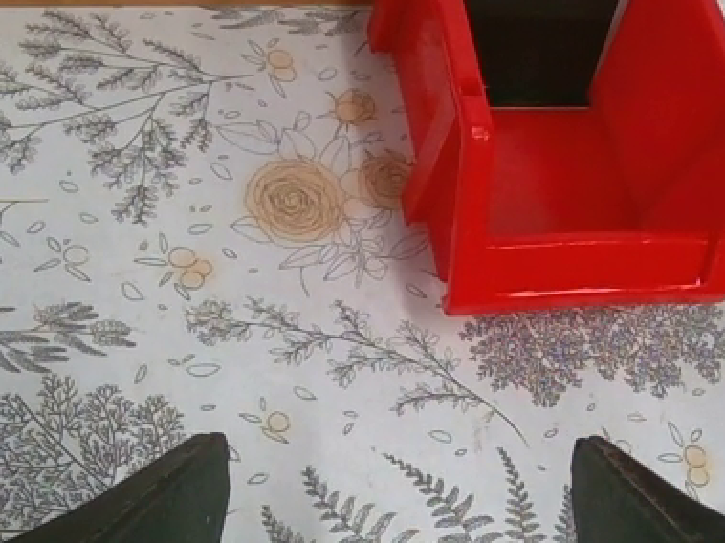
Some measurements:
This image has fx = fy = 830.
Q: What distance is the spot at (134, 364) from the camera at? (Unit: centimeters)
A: 28.7
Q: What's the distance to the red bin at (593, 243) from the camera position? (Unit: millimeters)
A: 291
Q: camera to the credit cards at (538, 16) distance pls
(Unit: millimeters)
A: 358
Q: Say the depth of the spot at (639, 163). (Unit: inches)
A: 14.1
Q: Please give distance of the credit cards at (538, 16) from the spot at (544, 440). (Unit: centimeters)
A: 18.1
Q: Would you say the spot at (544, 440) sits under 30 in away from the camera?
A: yes
